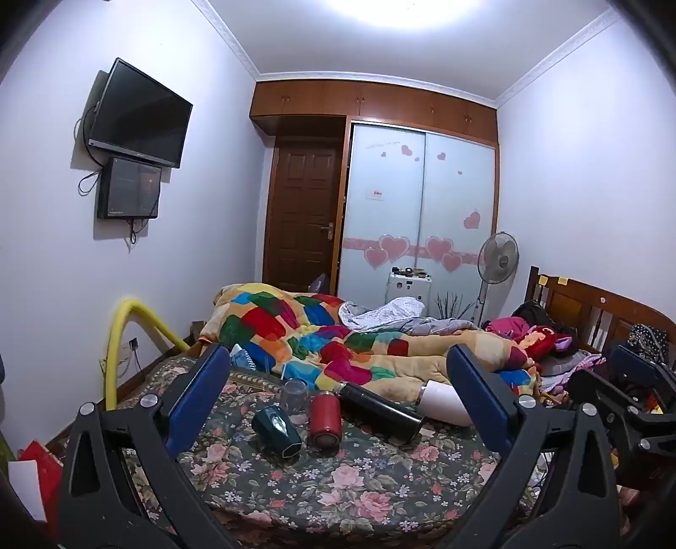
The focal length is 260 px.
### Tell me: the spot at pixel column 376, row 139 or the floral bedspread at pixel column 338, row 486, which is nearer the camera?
The floral bedspread at pixel column 338, row 486.

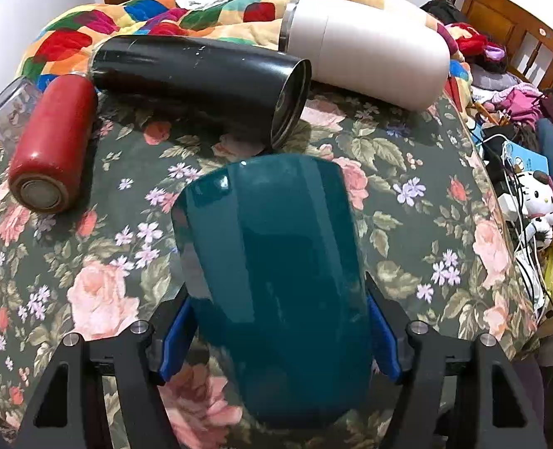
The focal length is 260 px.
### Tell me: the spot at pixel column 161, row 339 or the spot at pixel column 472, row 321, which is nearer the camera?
The spot at pixel column 161, row 339.

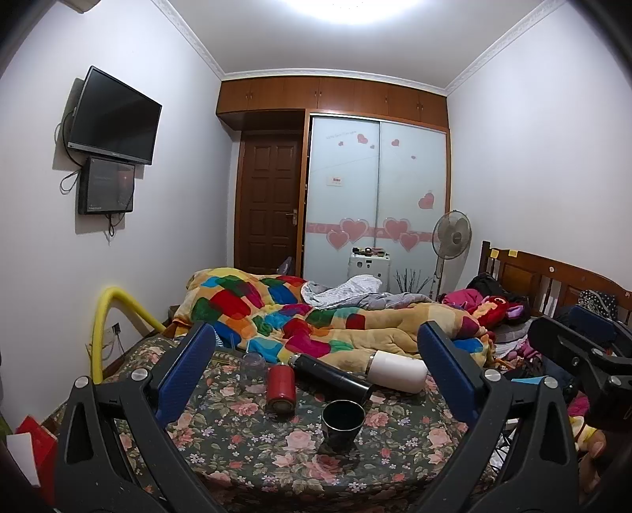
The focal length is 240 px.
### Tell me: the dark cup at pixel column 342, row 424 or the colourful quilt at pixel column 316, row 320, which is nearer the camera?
The dark cup.

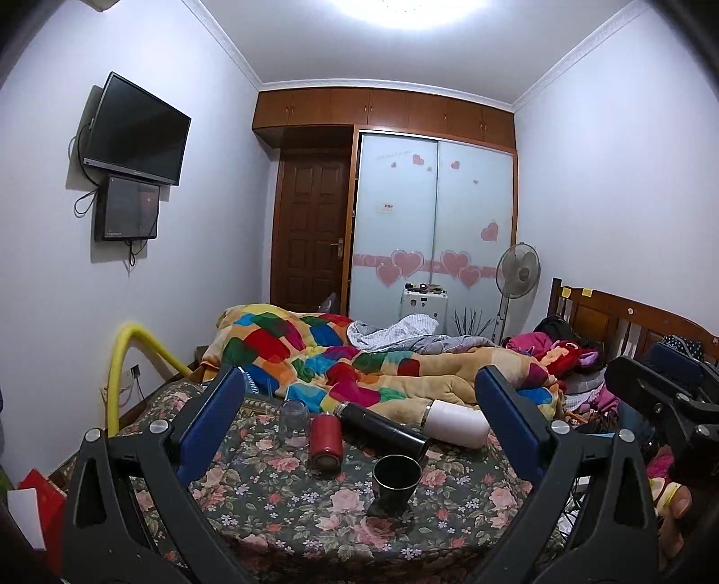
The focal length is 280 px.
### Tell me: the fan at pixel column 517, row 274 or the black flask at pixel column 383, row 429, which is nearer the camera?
The black flask.

